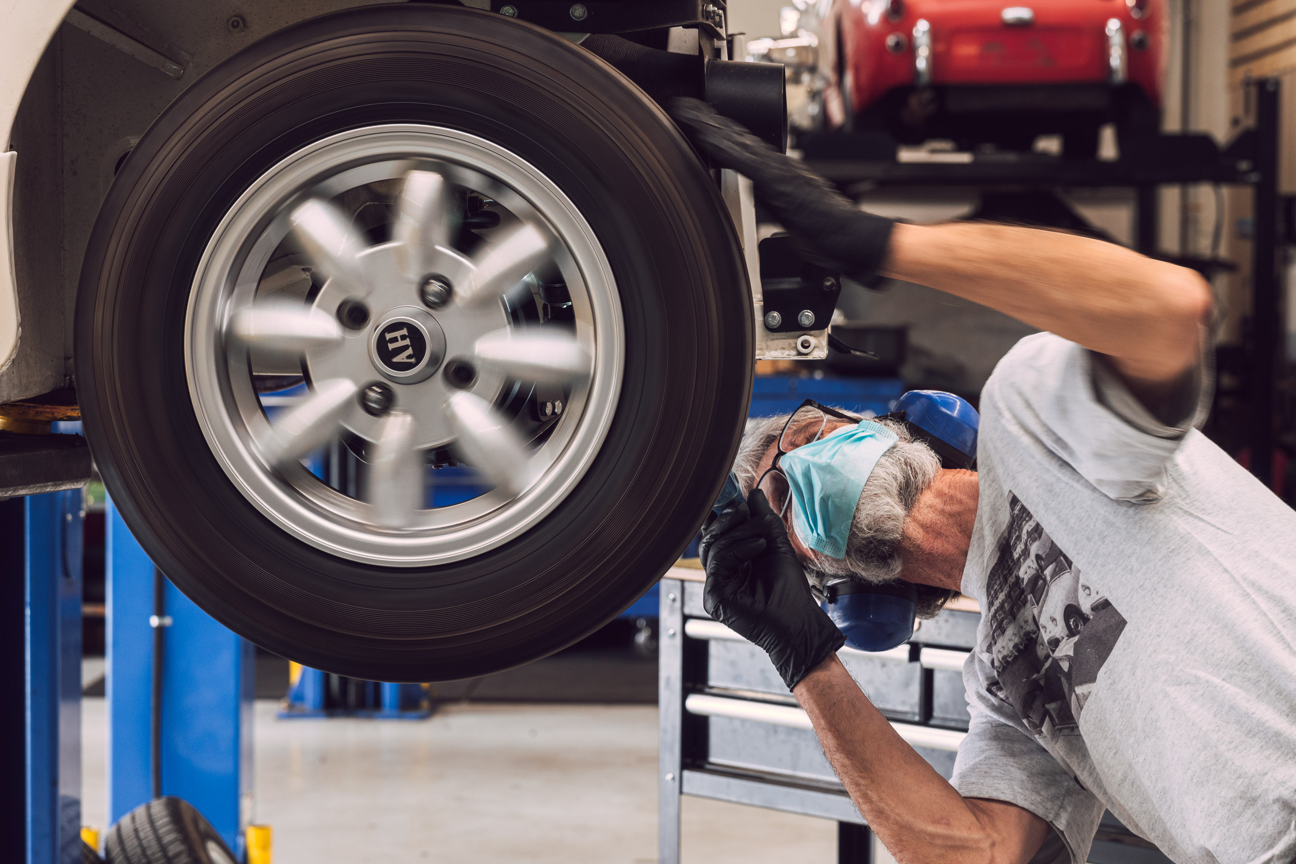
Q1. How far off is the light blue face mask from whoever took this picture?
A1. approximately 4.5 ft

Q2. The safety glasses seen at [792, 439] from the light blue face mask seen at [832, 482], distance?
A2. approximately 0.3 ft

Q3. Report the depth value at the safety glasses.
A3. approximately 4.7 ft

